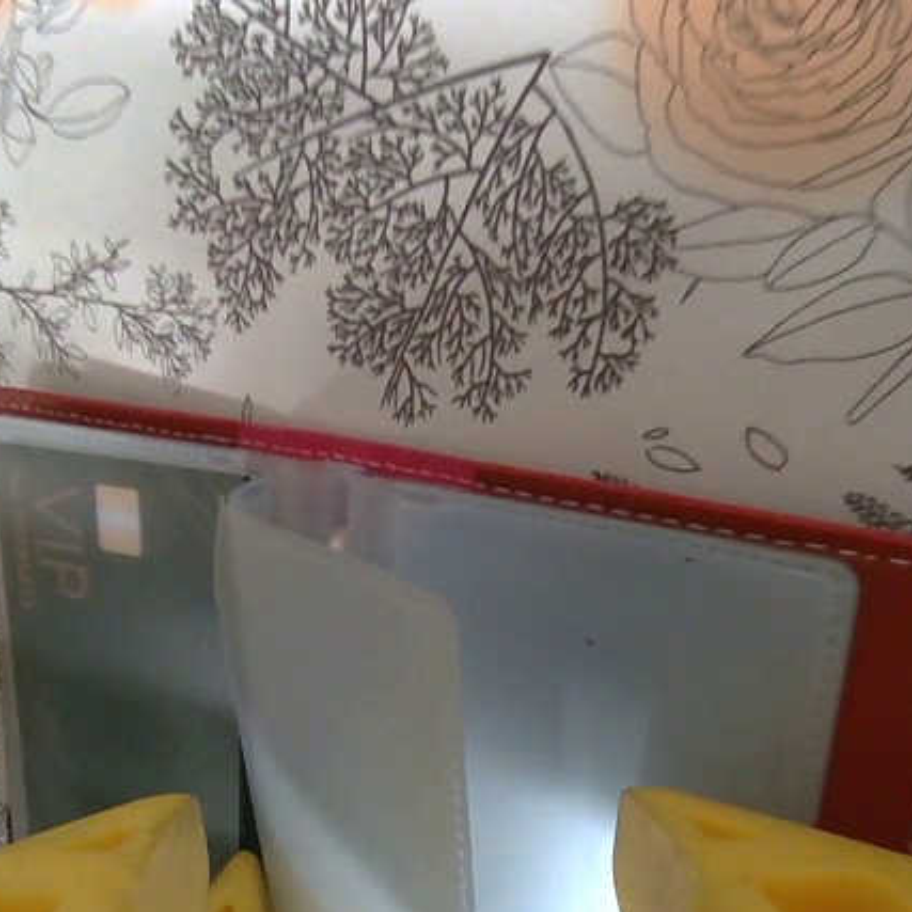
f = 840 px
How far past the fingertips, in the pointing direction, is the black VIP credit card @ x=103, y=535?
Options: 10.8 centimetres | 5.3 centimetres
5.3 centimetres

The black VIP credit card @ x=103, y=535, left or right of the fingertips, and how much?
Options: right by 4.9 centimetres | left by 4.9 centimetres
left by 4.9 centimetres

